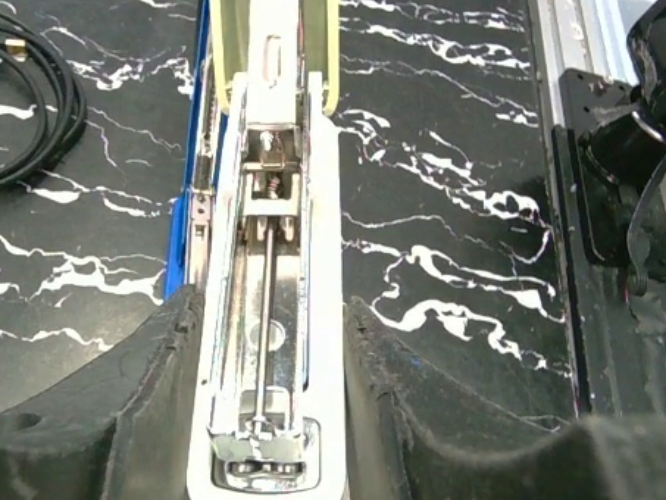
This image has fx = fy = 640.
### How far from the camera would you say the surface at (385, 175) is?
46.1cm

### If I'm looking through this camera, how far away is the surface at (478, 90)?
53.7cm

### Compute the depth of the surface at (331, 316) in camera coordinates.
13.2cm

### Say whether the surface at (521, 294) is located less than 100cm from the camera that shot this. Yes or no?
Yes

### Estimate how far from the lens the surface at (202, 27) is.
48.7cm

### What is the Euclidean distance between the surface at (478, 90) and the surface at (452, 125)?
5.5cm

